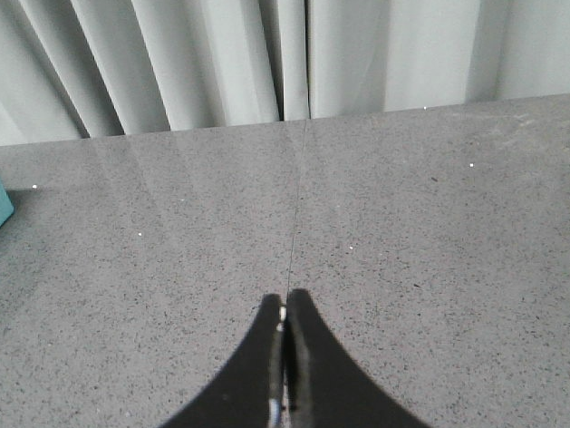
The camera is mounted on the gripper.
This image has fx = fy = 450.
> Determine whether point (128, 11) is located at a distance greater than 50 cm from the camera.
Yes.
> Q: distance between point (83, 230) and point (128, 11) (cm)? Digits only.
34
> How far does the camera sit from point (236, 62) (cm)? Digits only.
66
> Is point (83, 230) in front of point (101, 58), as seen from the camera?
Yes.
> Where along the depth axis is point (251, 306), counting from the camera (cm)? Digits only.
43
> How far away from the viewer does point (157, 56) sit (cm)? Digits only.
67
